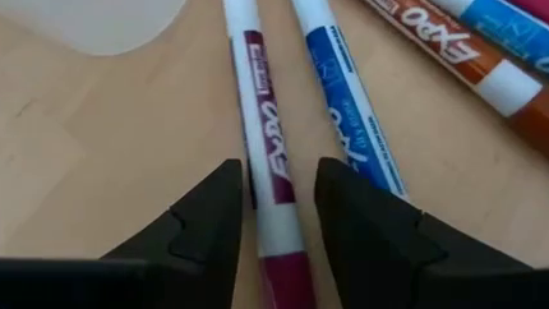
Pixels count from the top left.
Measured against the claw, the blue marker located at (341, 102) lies right.
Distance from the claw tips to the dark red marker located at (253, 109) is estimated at 0.02 metres.
